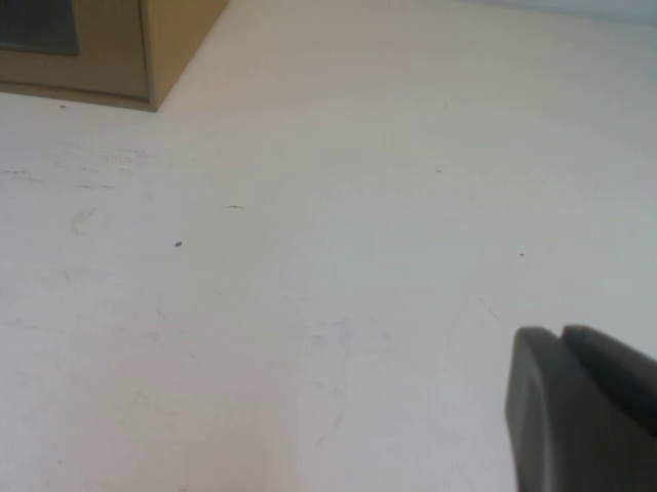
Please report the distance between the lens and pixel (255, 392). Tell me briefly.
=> Roughly 26.8 centimeters from the viewpoint.
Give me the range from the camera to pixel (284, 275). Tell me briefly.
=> Around 32.7 centimeters.
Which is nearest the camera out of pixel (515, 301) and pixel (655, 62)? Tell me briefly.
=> Looks like pixel (515, 301).
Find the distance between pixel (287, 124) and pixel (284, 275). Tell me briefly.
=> It's about 16.6 centimeters.
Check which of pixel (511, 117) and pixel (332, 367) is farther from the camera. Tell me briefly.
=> My answer is pixel (511, 117).
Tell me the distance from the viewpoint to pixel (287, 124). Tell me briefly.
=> Maybe 45.5 centimeters.
